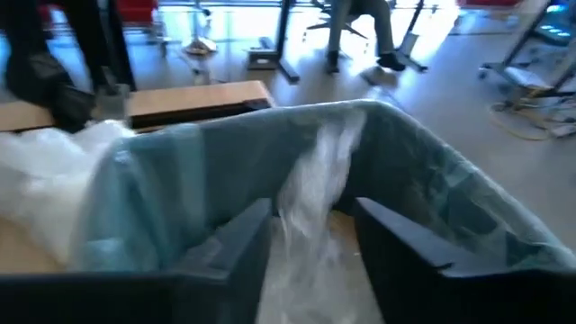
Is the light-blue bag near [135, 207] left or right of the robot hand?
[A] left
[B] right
[A]
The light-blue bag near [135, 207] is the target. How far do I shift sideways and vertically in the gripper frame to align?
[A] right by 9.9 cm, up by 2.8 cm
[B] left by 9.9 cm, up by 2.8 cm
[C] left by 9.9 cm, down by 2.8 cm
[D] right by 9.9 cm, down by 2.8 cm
[C]
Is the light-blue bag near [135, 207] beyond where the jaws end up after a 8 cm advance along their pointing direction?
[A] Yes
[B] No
[B]
